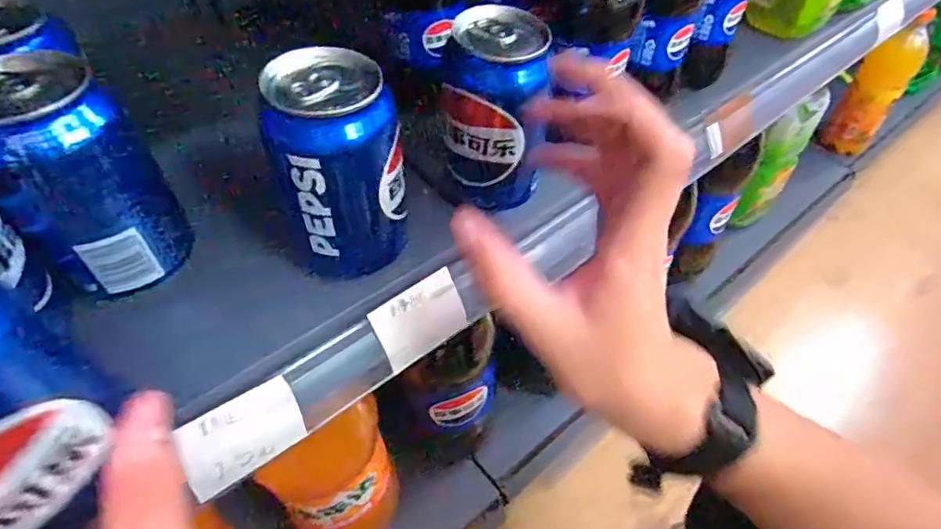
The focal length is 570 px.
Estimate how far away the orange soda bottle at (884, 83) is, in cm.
104.0
